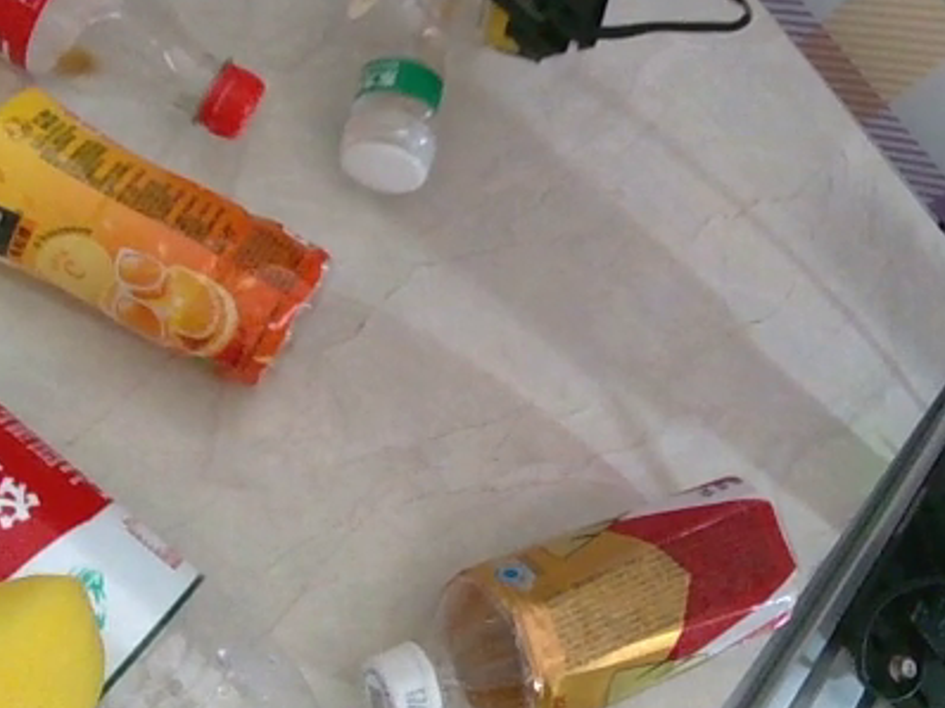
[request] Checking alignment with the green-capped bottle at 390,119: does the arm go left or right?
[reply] Left
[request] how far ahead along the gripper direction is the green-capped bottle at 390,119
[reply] Roughly 0.323m
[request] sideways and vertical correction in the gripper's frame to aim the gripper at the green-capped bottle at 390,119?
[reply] 0.071m to the left, 0.046m down
